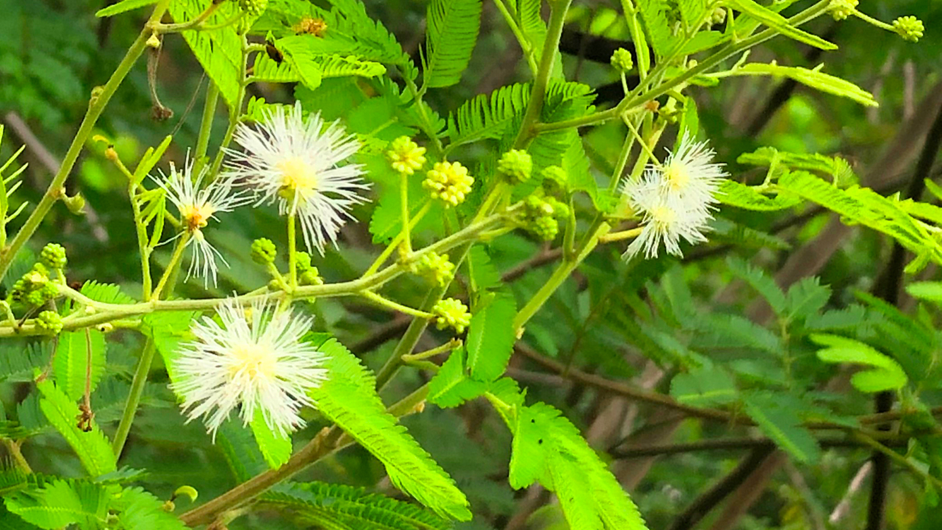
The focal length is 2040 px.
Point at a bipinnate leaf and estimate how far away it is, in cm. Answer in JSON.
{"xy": [587, 499], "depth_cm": 28.3}
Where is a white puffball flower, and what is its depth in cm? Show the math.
Pixel: (248, 366)
Edges: (172, 371), (324, 362)
Size in pixels = √((324 − 172)² + (371 − 362)²) = 152 px
Physical size ≈ 2.0 cm
Depth = focal length × physical size / size in pixels = 2040 × 2.0 / 152 = 26.8 cm
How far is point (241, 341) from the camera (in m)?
0.27
